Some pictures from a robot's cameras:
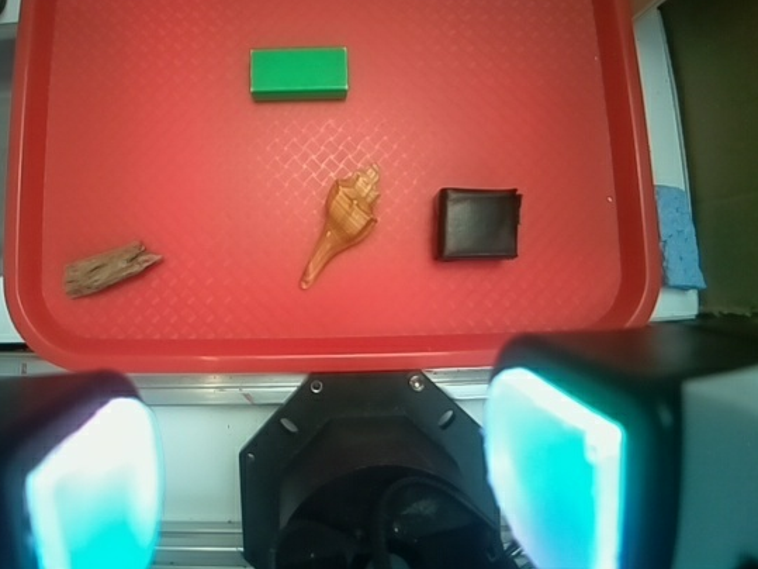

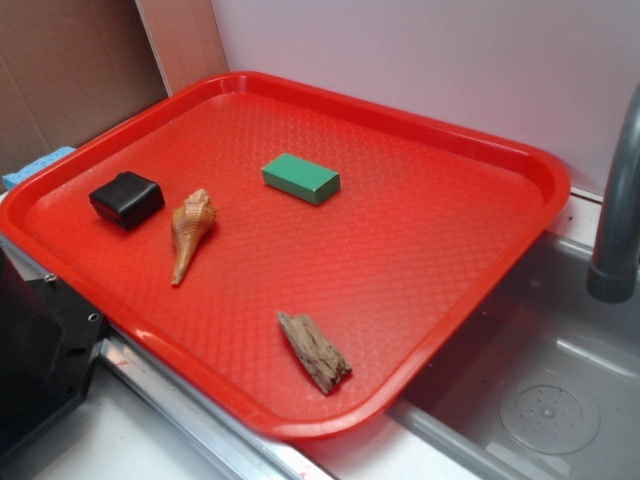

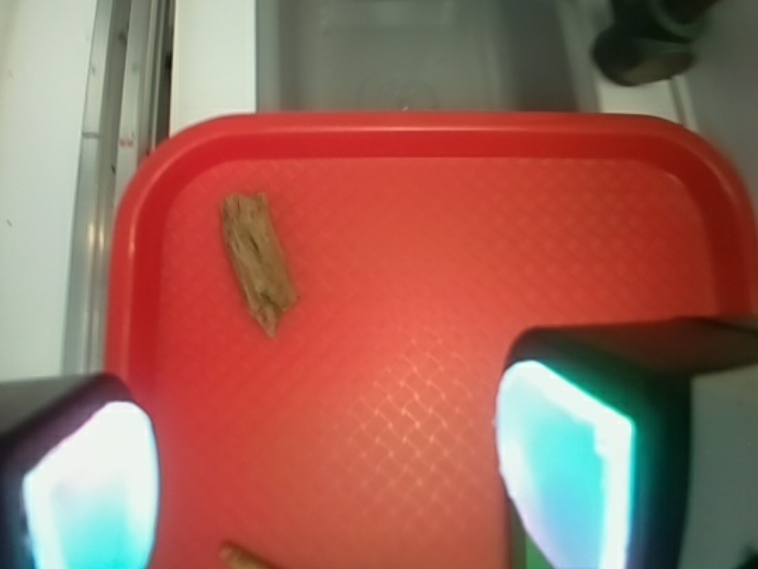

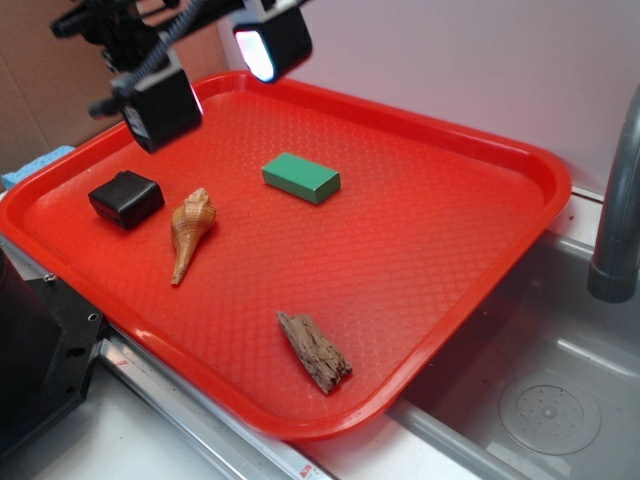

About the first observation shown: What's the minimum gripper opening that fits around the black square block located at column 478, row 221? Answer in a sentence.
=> I'd say 5.0 centimeters.
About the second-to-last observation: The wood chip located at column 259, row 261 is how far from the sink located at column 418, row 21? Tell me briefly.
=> roughly 18.1 centimeters
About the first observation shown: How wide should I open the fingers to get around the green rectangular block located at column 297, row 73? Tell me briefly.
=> Looks like 3.3 centimeters.
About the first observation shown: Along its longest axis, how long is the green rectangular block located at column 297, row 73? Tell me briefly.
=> Best guess, 6.1 centimeters.
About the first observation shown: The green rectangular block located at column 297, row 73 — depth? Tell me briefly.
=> Maybe 28.9 centimeters.
